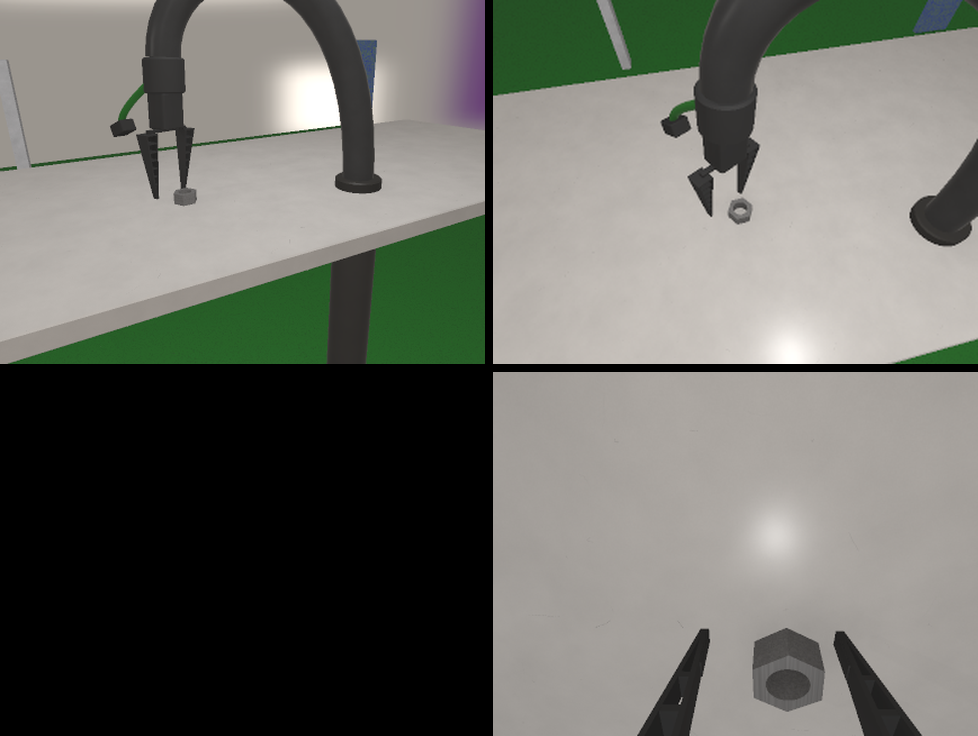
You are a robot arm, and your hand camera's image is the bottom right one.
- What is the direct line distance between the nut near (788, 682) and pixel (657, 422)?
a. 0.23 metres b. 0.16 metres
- b
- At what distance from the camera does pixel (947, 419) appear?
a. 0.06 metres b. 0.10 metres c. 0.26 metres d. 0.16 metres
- b
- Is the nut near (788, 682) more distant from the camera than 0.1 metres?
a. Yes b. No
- a
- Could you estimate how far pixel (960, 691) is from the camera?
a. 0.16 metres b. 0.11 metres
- a
